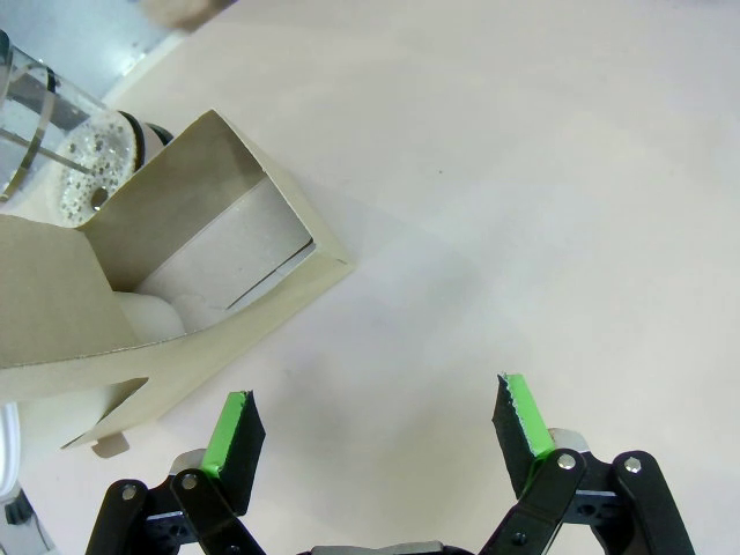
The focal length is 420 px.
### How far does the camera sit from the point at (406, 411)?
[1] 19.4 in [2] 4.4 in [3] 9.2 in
3

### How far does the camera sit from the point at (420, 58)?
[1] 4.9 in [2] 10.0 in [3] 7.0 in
2

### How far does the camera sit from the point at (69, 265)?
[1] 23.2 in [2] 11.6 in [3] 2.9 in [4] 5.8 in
4

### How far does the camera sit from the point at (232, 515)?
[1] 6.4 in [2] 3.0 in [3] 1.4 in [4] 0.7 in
2

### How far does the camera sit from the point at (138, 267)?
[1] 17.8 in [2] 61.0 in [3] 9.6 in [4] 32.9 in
3

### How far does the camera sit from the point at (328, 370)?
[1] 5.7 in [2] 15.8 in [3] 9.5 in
3

